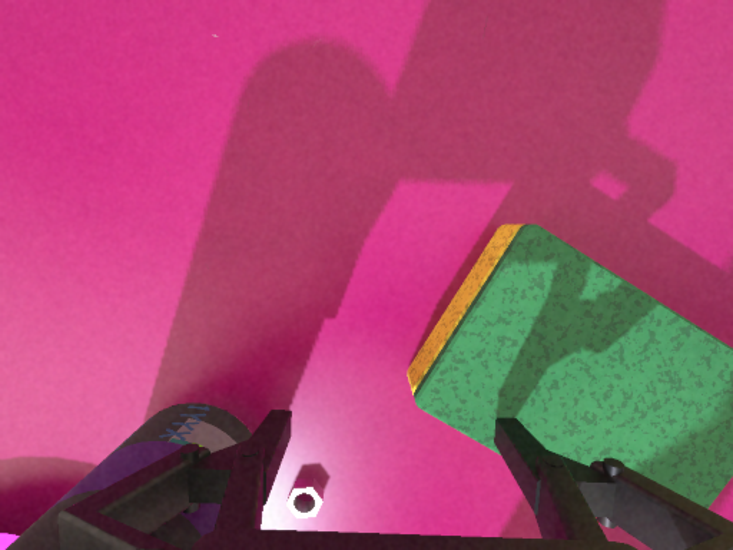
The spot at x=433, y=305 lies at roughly 15.7 centimetres from the camera.
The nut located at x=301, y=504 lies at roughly 16.4 centimetres from the camera.
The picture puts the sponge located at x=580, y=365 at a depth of 13.2 centimetres.
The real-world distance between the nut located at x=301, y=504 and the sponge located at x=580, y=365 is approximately 12.2 centimetres.
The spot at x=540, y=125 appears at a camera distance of 14.9 centimetres.
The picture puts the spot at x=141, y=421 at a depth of 16.2 centimetres.
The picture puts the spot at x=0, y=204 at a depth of 15.0 centimetres.
